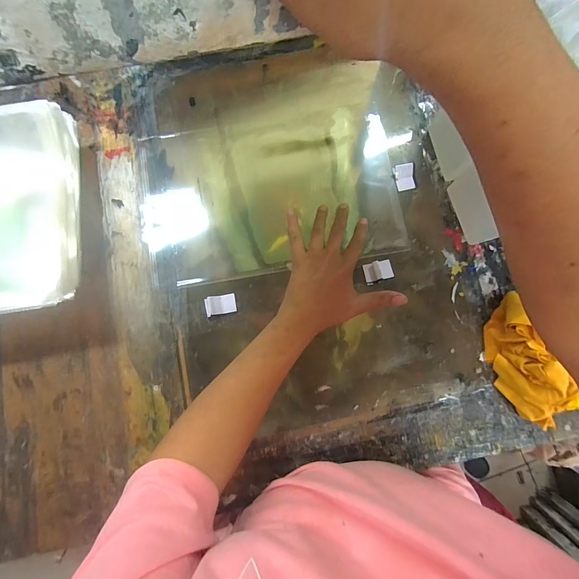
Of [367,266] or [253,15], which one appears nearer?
[253,15]

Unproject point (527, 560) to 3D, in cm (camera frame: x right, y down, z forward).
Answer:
(15.4, 17.5, 19.8)

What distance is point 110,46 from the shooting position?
14.7 cm

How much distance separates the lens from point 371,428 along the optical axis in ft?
1.345

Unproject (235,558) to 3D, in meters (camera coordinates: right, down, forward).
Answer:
(-0.041, 0.204, 0.233)

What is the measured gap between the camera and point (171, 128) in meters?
0.489

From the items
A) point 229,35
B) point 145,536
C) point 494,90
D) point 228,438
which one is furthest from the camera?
point 228,438

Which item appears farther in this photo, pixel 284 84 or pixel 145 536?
pixel 284 84

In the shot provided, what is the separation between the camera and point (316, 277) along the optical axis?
15.61 inches

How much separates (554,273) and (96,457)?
0.522 m

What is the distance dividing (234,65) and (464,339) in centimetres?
55.4

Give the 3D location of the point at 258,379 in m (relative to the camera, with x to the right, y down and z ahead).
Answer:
(-0.035, 0.103, 0.351)

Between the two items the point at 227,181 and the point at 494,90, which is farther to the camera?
the point at 227,181

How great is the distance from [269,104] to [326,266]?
0.297 meters

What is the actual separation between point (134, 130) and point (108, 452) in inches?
18.59

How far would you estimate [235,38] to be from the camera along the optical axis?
0.499 feet

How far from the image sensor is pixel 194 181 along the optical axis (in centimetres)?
47.6

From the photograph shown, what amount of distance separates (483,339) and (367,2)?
42.6cm

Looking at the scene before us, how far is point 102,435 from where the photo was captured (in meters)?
0.412

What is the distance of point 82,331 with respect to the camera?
439mm

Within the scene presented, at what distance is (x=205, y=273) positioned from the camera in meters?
0.457

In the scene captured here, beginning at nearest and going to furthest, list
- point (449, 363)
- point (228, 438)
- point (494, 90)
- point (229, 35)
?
point (494, 90), point (229, 35), point (228, 438), point (449, 363)

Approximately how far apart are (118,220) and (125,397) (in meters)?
0.257
